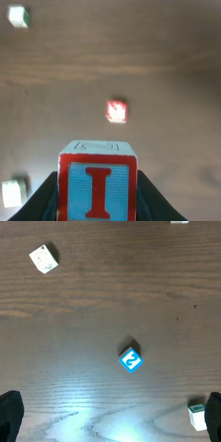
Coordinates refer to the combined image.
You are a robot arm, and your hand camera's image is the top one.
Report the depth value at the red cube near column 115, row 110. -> 36.2 centimetres
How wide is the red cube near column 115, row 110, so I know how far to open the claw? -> 3.7 centimetres
